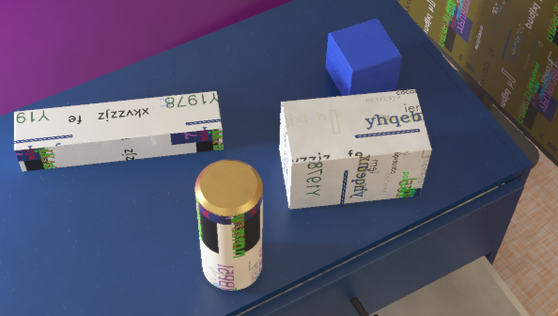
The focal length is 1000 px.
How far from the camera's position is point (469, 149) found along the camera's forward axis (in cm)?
96.9

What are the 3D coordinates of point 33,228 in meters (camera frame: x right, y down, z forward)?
(-0.224, 0.064, 0.910)

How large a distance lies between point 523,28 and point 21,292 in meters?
0.684

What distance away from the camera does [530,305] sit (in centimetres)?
133.0

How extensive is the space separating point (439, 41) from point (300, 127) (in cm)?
56.0

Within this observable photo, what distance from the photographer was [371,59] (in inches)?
37.84

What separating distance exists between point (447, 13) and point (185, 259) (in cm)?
61.2

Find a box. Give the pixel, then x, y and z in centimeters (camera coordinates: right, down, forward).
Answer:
(353, 149), at (6.6, -0.8, 87.3)

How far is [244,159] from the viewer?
0.958 metres

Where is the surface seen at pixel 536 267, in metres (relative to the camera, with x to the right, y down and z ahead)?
(0.356, 0.151, 1.363)

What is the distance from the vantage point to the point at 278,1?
1632mm

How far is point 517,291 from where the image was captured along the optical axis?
1342 millimetres

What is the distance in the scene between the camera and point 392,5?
1.076 m

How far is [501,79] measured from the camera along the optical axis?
1.305 metres
